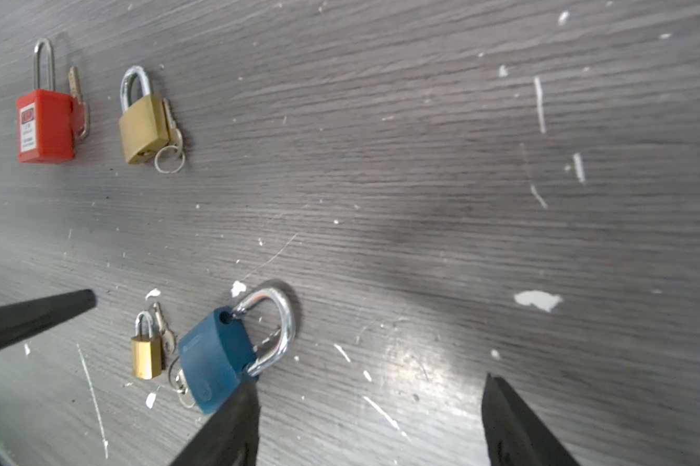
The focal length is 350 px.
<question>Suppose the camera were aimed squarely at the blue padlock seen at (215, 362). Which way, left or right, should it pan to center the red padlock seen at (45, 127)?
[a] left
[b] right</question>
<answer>[a] left</answer>
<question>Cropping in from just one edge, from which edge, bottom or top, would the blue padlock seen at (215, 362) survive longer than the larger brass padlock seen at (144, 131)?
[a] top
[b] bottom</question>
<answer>[a] top</answer>
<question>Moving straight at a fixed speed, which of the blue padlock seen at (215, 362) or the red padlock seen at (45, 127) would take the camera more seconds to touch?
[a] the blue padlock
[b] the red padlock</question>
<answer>[b] the red padlock</answer>
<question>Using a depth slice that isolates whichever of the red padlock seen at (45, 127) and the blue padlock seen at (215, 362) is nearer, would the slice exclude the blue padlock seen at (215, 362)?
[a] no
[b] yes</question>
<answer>[a] no</answer>
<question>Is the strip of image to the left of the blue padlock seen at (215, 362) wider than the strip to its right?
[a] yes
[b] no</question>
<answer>[b] no</answer>
